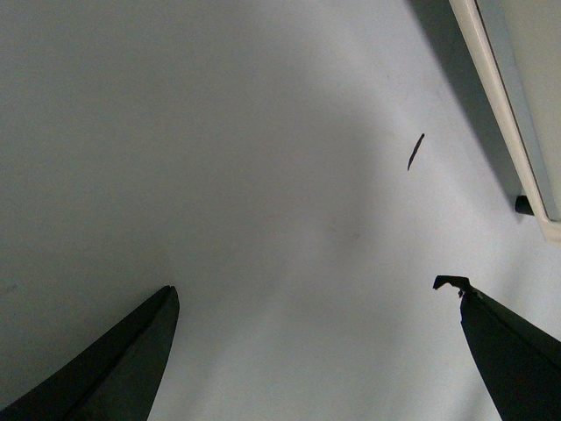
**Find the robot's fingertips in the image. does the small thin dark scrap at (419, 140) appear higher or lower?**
In the image, the small thin dark scrap at (419, 140) appears higher than the robot's fingertips.

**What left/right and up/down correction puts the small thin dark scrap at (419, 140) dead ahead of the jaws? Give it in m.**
Approximately 0.064 m right and 0.012 m up.

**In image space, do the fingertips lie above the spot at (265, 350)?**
Yes.

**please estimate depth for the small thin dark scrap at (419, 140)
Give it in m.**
It's 0.182 m away.

